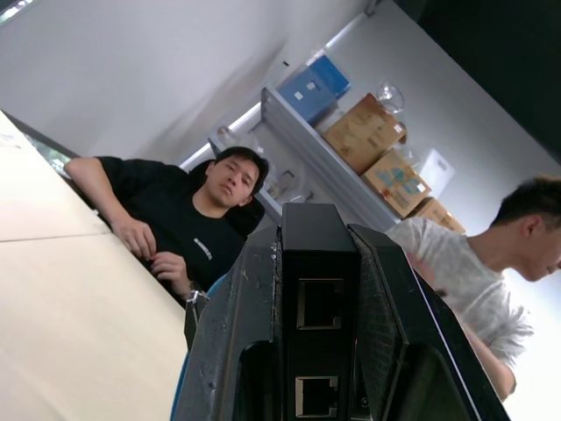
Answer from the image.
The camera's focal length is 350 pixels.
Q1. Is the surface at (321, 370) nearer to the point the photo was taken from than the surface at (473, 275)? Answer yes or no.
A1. yes

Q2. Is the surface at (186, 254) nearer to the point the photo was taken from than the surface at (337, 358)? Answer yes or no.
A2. no

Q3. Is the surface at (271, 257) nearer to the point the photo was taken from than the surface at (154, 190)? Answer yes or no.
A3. yes

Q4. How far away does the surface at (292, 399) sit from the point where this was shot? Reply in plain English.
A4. The picture puts the surface at (292, 399) at a depth of 0.085m.

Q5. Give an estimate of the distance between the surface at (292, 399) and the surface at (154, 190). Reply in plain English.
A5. From the surface at (292, 399) to the surface at (154, 190) it is 1.040m.

